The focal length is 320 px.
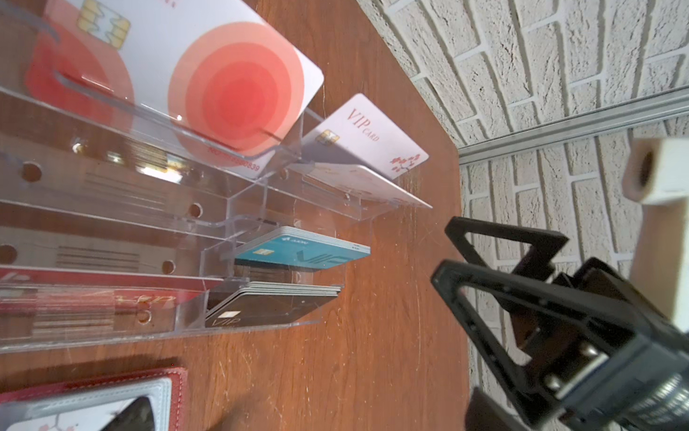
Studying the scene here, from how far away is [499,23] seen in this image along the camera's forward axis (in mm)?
488

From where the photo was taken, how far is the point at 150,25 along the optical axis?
8.8cm

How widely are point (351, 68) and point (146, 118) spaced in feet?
1.083

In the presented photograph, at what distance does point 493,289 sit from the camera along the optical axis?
16.6 centimetres

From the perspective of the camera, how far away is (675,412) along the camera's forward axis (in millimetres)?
172

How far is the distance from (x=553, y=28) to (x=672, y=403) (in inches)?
19.34

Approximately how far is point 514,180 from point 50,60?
0.800 meters

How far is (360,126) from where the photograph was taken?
17.6 centimetres

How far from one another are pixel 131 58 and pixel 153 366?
0.148 metres

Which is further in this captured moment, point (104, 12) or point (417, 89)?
point (417, 89)

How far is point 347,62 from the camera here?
0.388 metres

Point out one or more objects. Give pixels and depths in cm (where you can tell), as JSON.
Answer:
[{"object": "dark card", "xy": [268, 306], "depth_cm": 18.8}, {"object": "white VIP card", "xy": [367, 139], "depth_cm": 18.5}, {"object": "red card", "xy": [63, 284]}, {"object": "teal VIP card", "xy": [297, 250], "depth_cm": 18.2}]

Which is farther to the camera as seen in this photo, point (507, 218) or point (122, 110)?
point (507, 218)

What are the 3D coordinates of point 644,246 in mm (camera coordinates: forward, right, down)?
(184, 156, 16)

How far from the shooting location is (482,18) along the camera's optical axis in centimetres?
47.7

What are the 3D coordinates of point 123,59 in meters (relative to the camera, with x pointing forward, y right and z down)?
(0.089, -0.066, -0.044)

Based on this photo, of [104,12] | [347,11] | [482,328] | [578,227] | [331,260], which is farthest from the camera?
[578,227]

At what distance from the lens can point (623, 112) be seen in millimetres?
650
